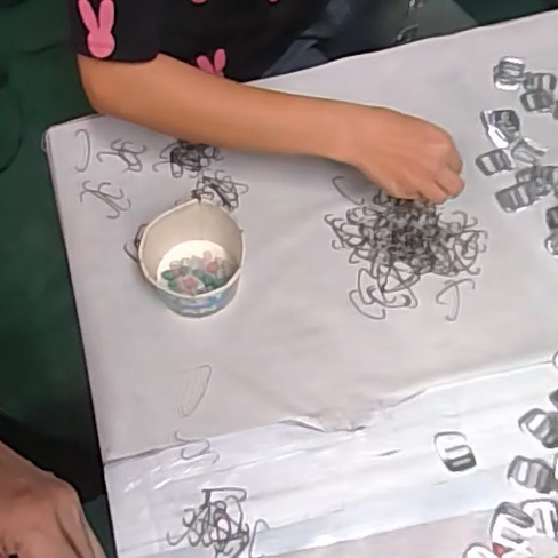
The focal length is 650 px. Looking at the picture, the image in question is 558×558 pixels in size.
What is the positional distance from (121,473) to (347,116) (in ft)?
1.22

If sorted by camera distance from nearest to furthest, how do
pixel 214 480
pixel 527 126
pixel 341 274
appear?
pixel 214 480 < pixel 341 274 < pixel 527 126

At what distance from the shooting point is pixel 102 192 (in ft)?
2.18

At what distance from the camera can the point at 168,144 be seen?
2.261ft

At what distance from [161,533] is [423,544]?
0.21 meters

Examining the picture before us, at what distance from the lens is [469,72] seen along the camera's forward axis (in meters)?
0.75

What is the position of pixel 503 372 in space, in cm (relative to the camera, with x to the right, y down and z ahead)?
(19.7, 8.2, 62.1)

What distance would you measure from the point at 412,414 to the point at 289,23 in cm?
47.1

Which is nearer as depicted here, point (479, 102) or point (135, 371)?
point (135, 371)

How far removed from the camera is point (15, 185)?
1586mm

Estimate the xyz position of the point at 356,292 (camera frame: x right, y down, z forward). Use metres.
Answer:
(0.070, 0.012, 0.641)

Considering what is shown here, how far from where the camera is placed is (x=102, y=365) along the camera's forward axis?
0.60m

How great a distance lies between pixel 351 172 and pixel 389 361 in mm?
201

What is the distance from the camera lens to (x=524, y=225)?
0.68 m

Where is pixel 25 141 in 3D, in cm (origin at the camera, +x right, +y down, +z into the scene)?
(-66.1, -36.0, 162.3)

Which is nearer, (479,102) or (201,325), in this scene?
(201,325)

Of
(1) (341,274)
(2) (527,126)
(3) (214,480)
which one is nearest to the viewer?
(3) (214,480)

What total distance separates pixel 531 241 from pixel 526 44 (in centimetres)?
25.2

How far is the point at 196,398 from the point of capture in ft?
1.94

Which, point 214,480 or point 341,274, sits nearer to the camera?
point 214,480

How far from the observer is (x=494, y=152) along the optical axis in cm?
71.3

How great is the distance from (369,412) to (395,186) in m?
0.20

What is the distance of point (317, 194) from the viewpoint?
0.68 metres
